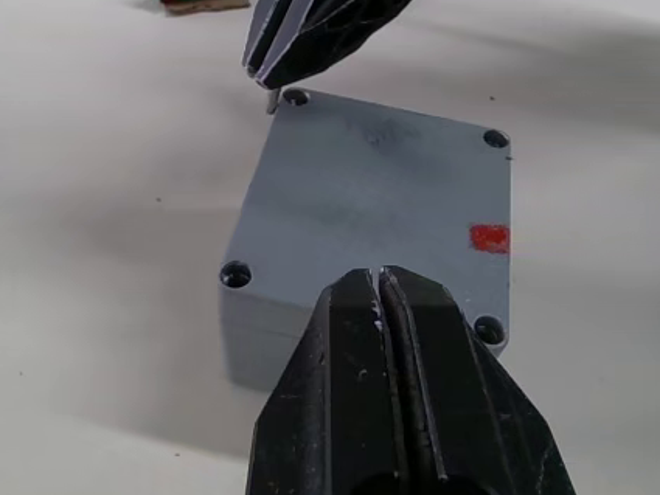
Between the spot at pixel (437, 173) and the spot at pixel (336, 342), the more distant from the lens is the spot at pixel (437, 173).
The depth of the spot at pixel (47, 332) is 19.5 centimeters.
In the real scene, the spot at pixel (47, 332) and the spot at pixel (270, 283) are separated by 8.9 centimeters, point to point.
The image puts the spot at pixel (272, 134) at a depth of 17.6 centimeters.
